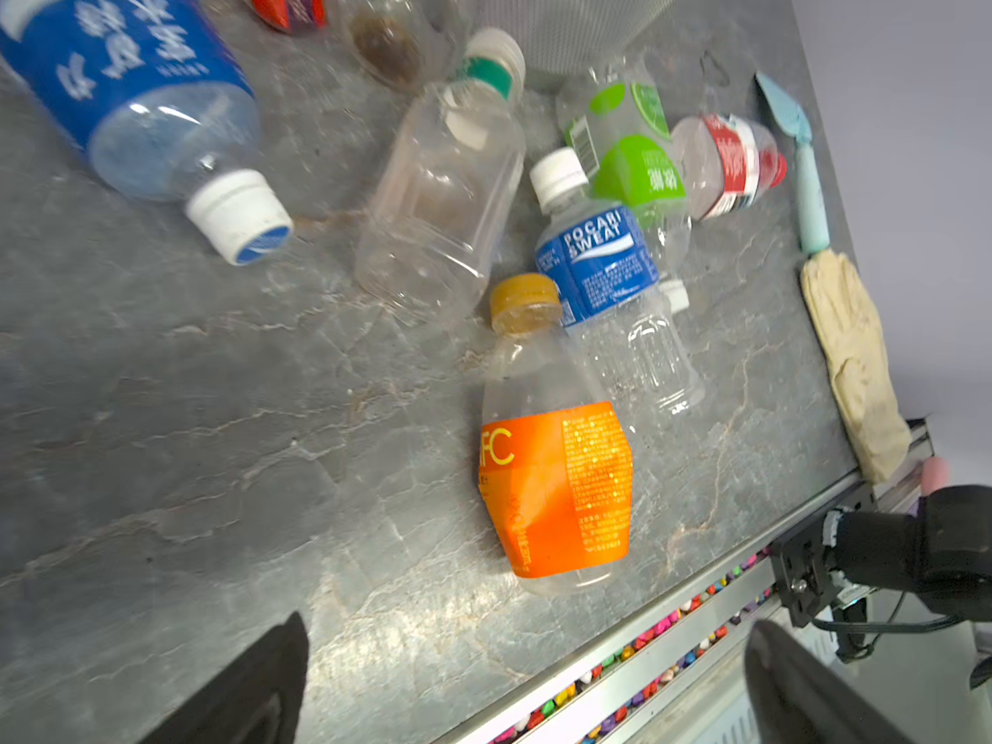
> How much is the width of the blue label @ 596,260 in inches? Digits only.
2.2
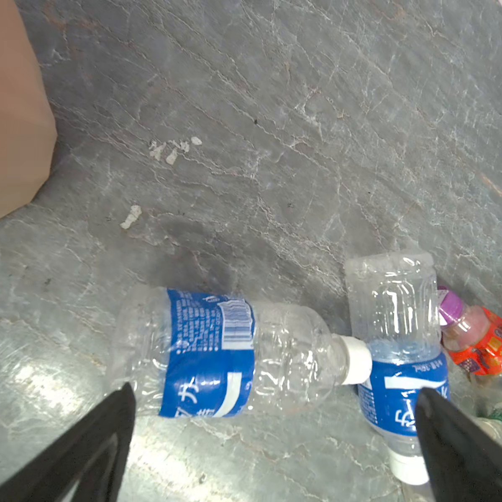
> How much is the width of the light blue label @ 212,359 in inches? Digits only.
1.7
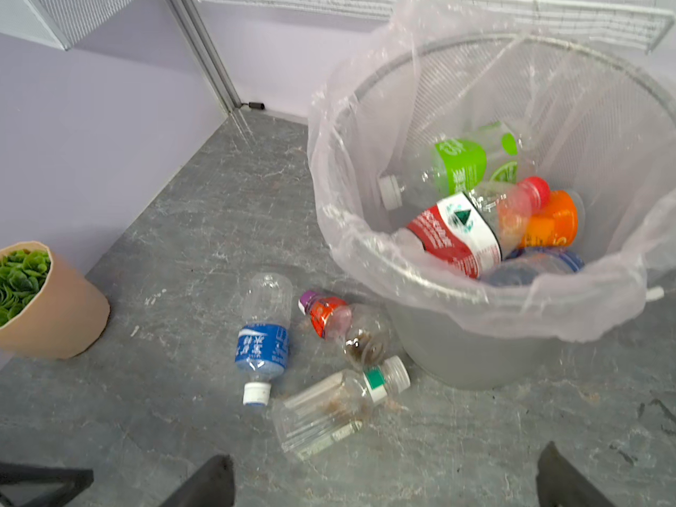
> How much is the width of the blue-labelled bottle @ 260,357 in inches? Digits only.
2.5
